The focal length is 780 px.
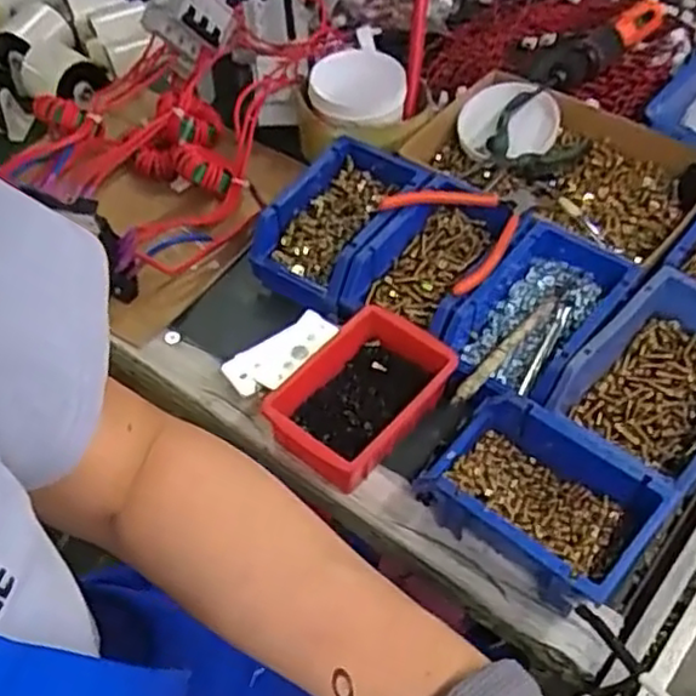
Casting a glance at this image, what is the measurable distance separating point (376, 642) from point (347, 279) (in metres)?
0.454

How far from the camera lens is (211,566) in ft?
1.055

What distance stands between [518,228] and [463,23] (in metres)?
0.387

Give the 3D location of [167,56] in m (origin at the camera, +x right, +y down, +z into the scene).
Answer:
(-0.205, -0.326, 0.922)

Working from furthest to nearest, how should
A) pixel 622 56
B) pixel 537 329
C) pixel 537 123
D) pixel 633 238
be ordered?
pixel 622 56, pixel 537 123, pixel 633 238, pixel 537 329

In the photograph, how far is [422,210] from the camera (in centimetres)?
72.5

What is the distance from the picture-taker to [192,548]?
1.064 feet

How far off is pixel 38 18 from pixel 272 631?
0.994 metres

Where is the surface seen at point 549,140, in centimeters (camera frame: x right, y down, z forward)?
(20.5, -20.8, 82.7)

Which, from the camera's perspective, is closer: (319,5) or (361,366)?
(361,366)

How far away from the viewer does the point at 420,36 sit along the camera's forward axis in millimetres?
838

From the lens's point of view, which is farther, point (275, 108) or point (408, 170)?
point (275, 108)

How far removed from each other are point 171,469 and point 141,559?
50mm

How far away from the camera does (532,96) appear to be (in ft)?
2.682

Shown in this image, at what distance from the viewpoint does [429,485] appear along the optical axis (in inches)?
22.59

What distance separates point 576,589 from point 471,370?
0.211 metres

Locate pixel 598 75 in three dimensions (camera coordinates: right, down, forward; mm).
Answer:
(271, -291, 893)

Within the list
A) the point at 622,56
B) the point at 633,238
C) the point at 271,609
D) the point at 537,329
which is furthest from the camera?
the point at 622,56

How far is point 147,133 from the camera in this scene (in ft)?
2.724

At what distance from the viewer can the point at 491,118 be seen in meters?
0.822

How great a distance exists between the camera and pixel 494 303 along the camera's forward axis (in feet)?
2.282

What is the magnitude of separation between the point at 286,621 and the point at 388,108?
0.585 meters

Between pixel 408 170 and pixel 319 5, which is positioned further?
pixel 319 5
